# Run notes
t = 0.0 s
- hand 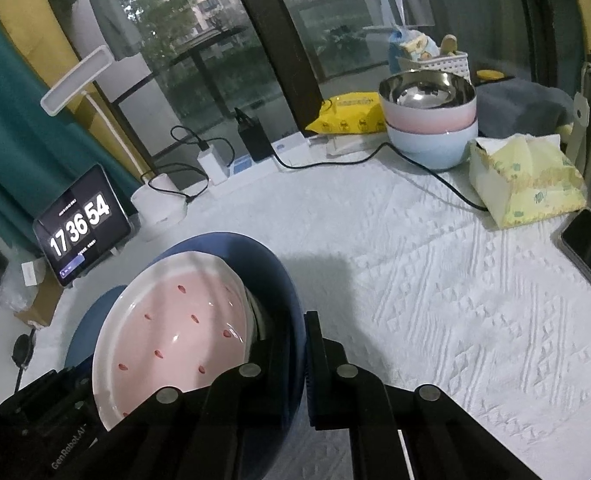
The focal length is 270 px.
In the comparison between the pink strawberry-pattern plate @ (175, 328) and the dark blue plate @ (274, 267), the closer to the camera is the dark blue plate.
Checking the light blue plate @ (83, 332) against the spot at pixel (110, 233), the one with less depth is the light blue plate @ (83, 332).
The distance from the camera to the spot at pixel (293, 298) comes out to 11.3 cm.
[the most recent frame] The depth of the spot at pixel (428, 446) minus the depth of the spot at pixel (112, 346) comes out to -9.1 cm.
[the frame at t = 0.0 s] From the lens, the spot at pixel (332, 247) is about 27.8 cm away.
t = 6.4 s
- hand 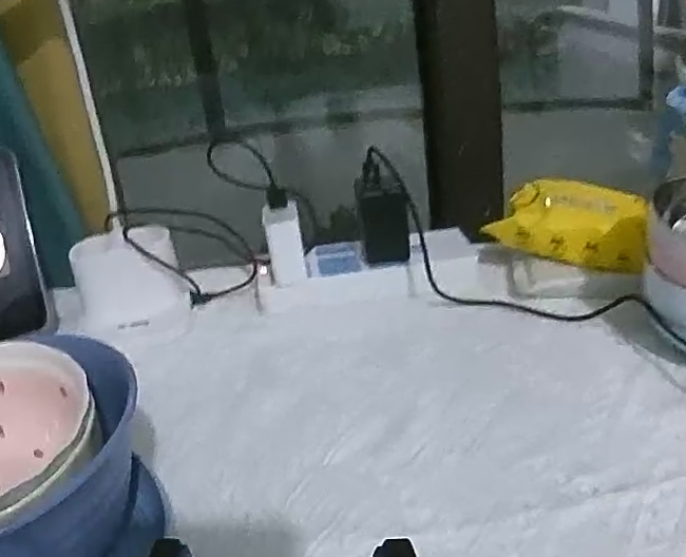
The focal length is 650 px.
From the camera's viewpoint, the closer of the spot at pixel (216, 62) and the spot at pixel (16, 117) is the spot at pixel (16, 117).
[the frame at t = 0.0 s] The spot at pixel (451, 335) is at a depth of 16.8 cm.
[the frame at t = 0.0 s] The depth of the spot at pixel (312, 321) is 11.0 cm.
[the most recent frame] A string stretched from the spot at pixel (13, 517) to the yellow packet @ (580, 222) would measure 46.1 cm.
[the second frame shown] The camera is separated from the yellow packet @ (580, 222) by 51.4 cm.
